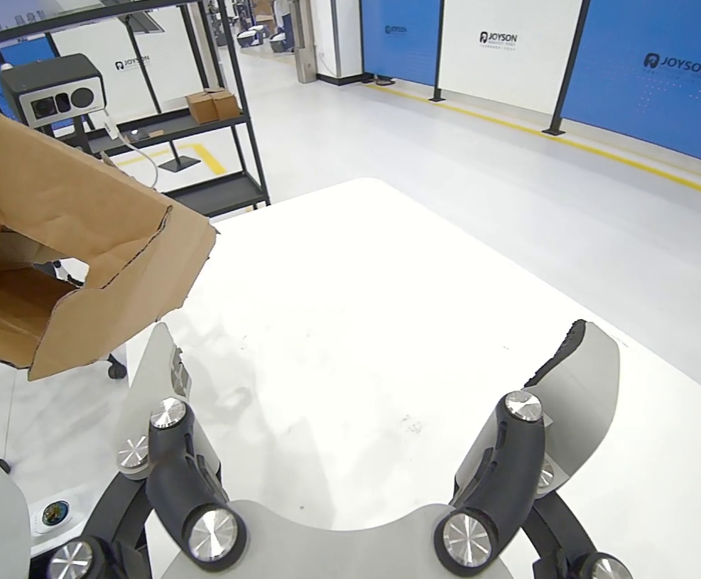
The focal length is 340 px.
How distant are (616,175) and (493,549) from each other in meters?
2.820

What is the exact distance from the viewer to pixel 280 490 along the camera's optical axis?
327mm

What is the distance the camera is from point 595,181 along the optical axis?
212.1 centimetres

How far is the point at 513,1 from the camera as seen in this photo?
267.4 centimetres

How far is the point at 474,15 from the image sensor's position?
117.15 inches

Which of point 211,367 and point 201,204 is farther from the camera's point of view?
point 201,204

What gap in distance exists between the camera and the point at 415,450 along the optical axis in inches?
13.62

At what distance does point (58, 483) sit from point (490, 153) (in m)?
2.914

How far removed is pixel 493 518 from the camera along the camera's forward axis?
2.31 inches

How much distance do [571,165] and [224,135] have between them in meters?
2.877

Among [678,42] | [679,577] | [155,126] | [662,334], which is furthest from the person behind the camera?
[678,42]

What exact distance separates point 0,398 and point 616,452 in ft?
6.123

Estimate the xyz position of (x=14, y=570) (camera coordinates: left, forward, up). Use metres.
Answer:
(0.334, 0.294, -0.277)

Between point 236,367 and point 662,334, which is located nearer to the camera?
point 236,367

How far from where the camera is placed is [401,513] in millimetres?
303

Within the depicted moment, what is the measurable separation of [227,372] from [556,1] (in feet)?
11.200

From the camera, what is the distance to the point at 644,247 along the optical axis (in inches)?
62.97

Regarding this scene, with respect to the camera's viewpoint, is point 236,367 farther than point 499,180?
No

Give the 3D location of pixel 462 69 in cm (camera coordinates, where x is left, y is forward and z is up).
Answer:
(-102.0, 328.0, 206.8)

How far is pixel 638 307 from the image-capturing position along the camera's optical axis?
4.336 feet

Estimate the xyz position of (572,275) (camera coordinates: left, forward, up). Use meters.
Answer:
(-0.968, 1.491, 0.053)

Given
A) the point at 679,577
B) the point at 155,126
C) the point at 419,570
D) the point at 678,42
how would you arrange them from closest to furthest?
the point at 419,570
the point at 679,577
the point at 155,126
the point at 678,42

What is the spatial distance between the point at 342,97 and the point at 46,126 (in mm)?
4213
